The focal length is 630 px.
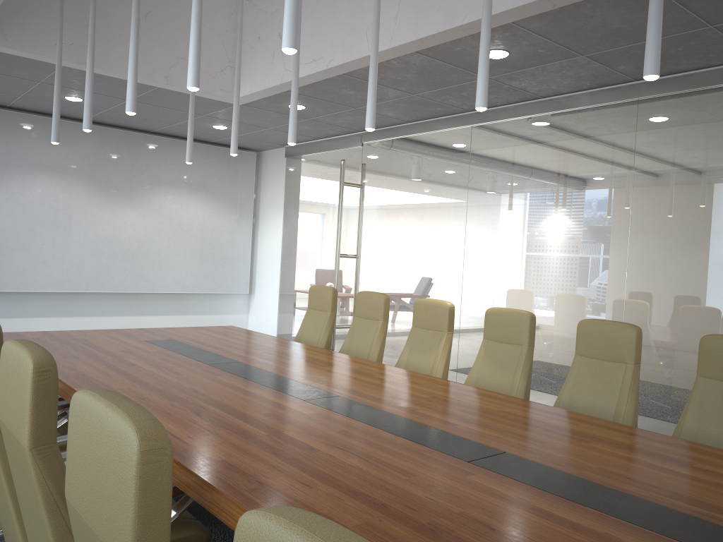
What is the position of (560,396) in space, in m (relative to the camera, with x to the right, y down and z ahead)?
(1.35, 0.85, 4.26)

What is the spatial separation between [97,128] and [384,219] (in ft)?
14.8

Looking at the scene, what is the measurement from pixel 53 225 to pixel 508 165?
251 inches

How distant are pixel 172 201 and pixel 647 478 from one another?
8806 mm

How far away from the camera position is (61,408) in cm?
376

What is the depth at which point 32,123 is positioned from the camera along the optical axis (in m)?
8.69

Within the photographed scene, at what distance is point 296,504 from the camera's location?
209 cm

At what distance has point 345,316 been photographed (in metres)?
9.08

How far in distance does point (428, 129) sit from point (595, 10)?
3.66m

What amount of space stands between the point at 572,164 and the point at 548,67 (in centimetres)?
117

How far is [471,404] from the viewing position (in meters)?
3.70

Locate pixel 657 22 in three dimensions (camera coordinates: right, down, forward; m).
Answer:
(1.35, -1.13, 2.85)

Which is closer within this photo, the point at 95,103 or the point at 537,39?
the point at 537,39

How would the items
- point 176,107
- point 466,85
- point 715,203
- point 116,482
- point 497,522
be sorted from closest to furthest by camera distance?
point 116,482 < point 497,522 < point 715,203 < point 466,85 < point 176,107

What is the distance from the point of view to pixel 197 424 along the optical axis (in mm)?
2960

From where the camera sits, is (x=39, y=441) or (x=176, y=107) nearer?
(x=39, y=441)

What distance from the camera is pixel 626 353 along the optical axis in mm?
3999

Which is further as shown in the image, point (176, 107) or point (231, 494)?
point (176, 107)

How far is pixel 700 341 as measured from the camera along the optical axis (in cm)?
367

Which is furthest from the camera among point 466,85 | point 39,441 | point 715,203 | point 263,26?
point 263,26

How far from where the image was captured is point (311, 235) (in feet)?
32.2

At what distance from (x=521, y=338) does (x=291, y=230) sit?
244 inches

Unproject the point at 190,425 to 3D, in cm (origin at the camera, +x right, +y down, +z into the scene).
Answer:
(-80, 73, 293)
